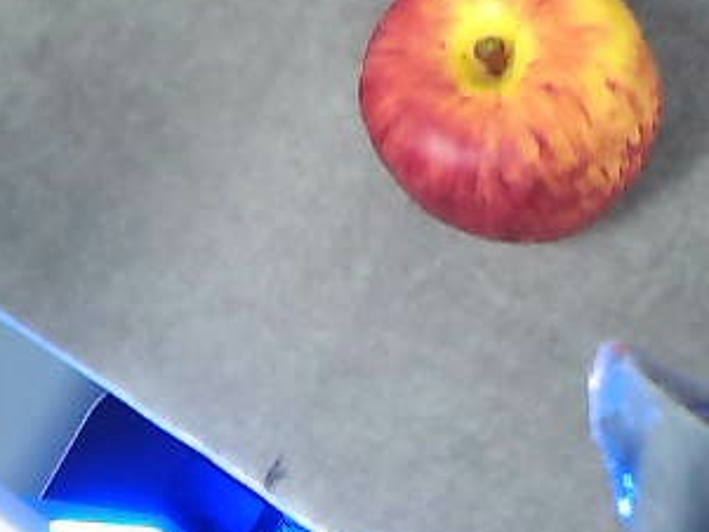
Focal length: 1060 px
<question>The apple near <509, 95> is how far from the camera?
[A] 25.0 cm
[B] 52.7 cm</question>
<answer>[A] 25.0 cm</answer>
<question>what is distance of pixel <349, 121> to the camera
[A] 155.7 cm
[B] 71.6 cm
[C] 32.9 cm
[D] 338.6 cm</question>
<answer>[C] 32.9 cm</answer>
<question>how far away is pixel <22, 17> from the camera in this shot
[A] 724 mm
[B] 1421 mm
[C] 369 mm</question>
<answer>[C] 369 mm</answer>
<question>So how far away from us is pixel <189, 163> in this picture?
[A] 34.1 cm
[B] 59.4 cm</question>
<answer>[A] 34.1 cm</answer>
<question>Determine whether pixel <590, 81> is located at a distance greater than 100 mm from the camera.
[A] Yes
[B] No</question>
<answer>[A] Yes</answer>
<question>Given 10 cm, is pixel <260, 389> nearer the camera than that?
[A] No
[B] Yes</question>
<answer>[A] No</answer>
